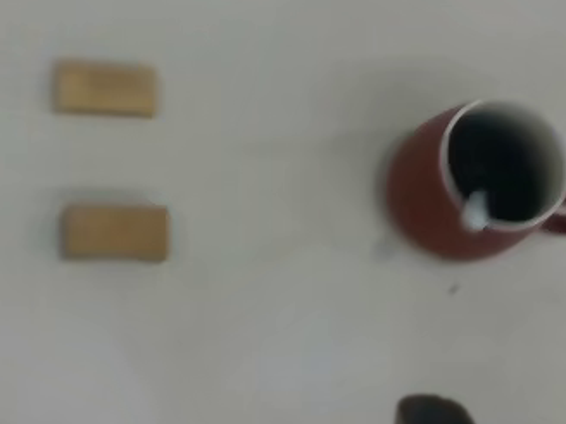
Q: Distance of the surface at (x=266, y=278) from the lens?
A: Seen from the camera, the surface at (x=266, y=278) lies at a depth of 652 millimeters.
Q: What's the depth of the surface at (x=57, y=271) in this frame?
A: The surface at (x=57, y=271) lies at roughly 622 millimeters from the camera.
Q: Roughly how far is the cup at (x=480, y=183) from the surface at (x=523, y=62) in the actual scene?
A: The 3D distance between the cup at (x=480, y=183) and the surface at (x=523, y=62) comes to 106 millimeters.
